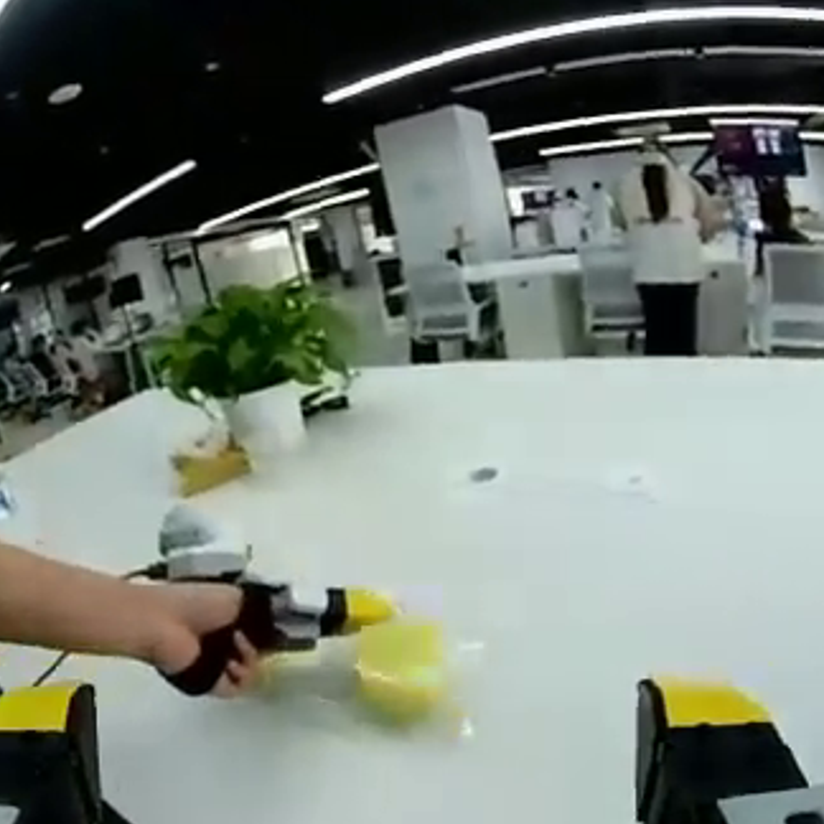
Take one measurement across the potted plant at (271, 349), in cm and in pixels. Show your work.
Real span ≈ 26.6 cm
Endpoints: (217, 404), (322, 299)
Span in the image = sqrt((322 - 217)^2 + (404 - 299)^2) = 148 px
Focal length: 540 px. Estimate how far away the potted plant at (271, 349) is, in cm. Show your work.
Depth = focal length * real span / span in the image = 540 * 26.6 / 148 = 97.1 cm
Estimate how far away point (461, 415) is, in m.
0.971
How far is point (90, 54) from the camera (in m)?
2.261
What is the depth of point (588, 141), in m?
5.166
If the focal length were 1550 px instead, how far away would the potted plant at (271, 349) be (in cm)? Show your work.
Depth = focal length * real span / span in the image = 1550 * 26.6 / 148 = 278.6 cm
